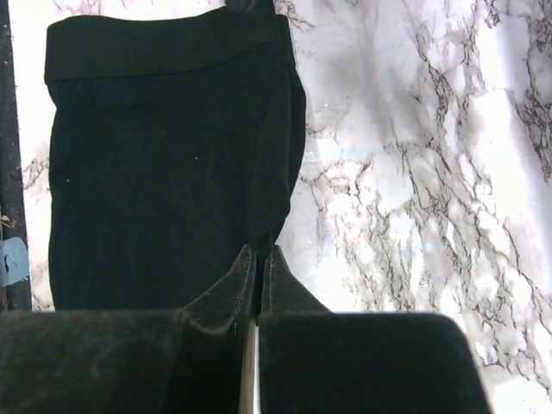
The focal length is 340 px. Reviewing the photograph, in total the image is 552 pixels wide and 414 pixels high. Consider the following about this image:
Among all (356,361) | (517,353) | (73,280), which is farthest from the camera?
(517,353)

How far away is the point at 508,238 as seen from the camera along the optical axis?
24.4 centimetres

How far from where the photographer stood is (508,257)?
0.244 meters

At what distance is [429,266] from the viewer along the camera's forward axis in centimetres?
24.1

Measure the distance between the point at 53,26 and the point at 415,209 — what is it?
28.5cm

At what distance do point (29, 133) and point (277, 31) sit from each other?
18.9 centimetres

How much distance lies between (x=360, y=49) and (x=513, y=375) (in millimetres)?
260

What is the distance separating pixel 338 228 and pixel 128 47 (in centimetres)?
19.3

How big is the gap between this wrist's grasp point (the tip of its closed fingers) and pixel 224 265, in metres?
0.079

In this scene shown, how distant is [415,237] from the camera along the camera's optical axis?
0.794 ft

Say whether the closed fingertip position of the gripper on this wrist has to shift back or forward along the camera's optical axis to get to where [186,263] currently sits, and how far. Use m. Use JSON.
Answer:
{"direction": "forward", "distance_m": 0.073}

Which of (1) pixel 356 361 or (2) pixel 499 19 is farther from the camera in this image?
(2) pixel 499 19

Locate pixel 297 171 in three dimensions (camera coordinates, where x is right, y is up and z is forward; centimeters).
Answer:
(1.3, 2.6, 23.8)

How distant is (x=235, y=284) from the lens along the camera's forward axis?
9.9cm

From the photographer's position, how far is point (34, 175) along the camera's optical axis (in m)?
0.236

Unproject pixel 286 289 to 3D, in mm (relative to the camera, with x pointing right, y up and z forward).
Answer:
(2, -22, 94)

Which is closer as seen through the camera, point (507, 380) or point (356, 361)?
point (356, 361)

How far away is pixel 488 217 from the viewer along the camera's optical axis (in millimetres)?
245

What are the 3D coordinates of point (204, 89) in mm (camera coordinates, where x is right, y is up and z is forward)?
(-51, 83, 233)

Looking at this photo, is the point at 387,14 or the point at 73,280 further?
the point at 387,14

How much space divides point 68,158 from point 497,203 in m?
0.305

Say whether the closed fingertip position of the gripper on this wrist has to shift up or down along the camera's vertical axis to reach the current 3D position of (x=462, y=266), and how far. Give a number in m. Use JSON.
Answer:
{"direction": "down", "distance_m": 0.022}

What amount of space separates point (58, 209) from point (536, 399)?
360 mm

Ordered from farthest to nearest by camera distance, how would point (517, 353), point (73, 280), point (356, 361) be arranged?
point (517, 353), point (73, 280), point (356, 361)

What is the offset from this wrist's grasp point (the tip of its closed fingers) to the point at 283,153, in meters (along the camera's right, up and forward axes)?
(0.009, 0.056, 0.077)

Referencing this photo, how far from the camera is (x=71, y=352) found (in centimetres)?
3.2

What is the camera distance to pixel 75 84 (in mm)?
230
